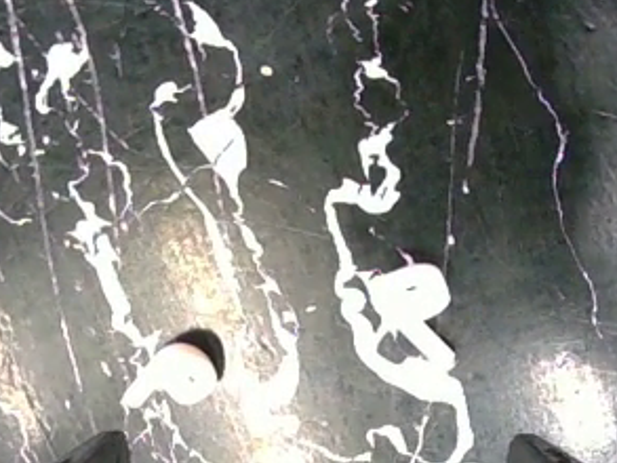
For this image, determine the depth of point <140, 424>.
About 252 mm.
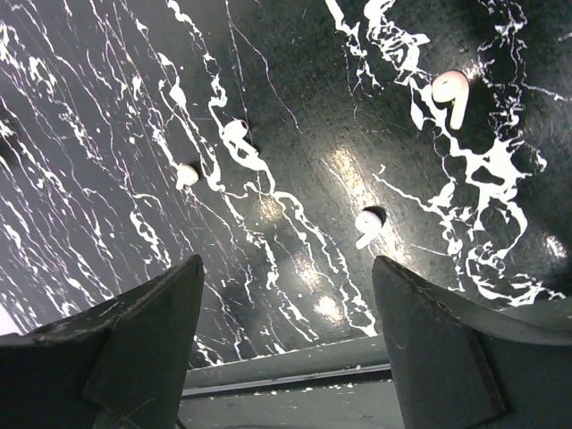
For this image, determine the depth of point <180, 19>.
About 263 mm.
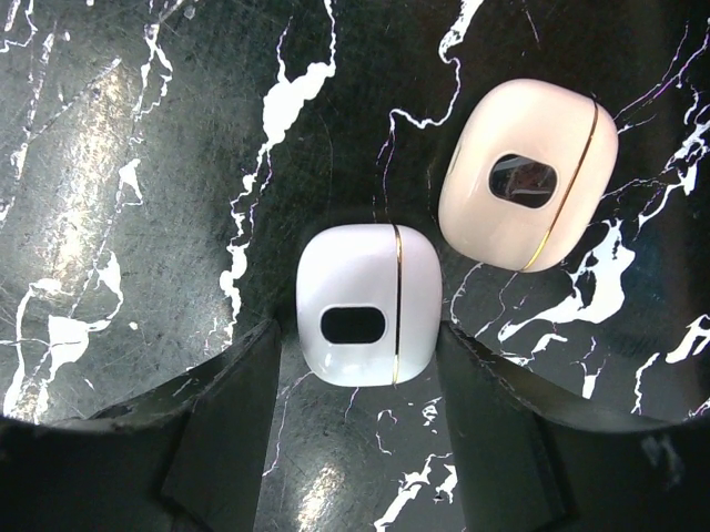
For this image, determine the depth of point <269, 453>.
About 171 mm.
